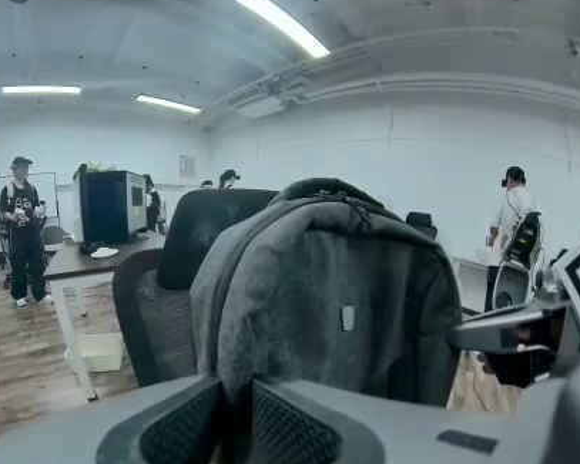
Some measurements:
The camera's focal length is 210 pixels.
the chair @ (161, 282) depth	0.29 m.
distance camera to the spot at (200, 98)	4.32 m.
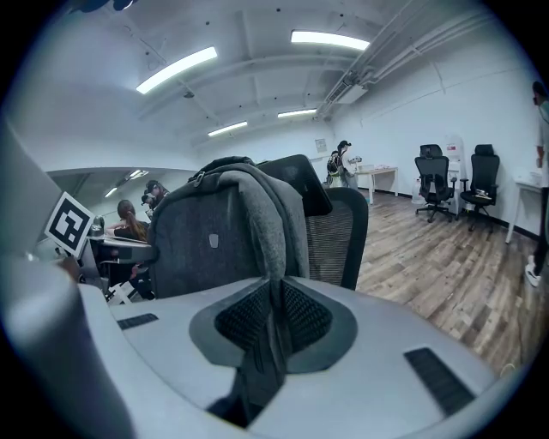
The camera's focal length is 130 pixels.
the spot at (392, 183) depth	2.83 m.
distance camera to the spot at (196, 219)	0.17 m.
